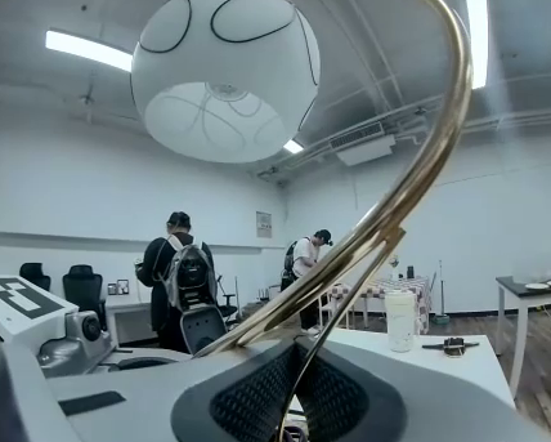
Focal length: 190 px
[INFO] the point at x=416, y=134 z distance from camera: 2.4 m.
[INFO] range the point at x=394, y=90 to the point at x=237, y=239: 3.6 m.
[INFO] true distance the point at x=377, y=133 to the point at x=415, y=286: 2.2 m.
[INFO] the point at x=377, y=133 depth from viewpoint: 2.5 m.
